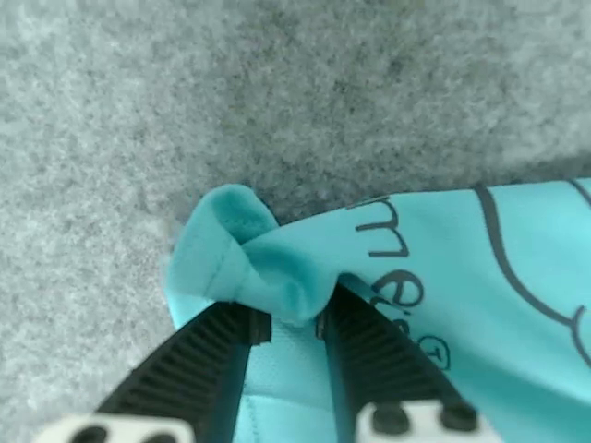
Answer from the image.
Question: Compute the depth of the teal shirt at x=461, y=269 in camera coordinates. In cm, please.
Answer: Approximately 11.2 cm.

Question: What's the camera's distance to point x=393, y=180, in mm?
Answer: Approximately 117 mm.

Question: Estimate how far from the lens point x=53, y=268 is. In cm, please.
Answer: Approximately 12.6 cm.

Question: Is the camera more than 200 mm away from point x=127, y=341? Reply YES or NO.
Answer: NO.

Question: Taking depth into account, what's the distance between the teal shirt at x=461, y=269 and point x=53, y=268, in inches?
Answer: Approximately 4.6 in.

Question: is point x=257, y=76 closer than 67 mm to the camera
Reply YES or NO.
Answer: NO.

